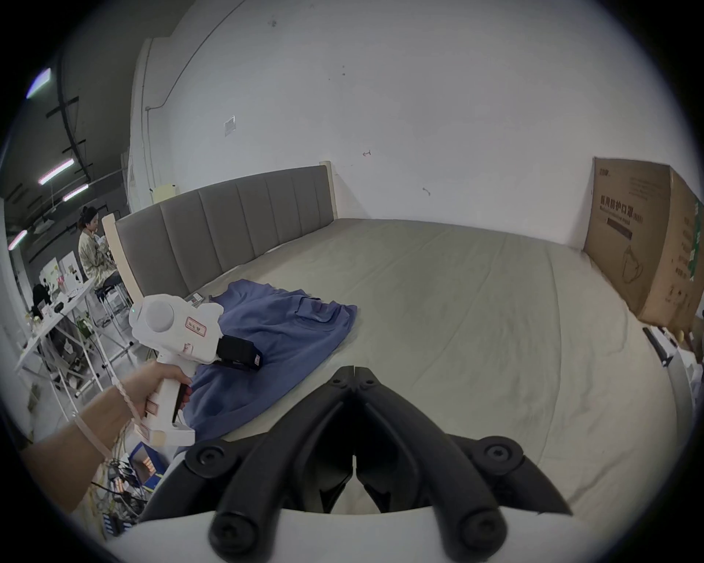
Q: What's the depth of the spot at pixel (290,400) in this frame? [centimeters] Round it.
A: 27 centimeters
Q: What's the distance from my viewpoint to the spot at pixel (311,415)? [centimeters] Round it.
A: 7 centimeters
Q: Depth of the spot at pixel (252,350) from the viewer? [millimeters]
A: 290 millimeters
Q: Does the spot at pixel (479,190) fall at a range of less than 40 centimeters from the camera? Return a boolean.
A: false
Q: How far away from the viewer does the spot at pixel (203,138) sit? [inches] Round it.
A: 65 inches
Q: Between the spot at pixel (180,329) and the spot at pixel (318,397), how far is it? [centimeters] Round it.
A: 22 centimeters
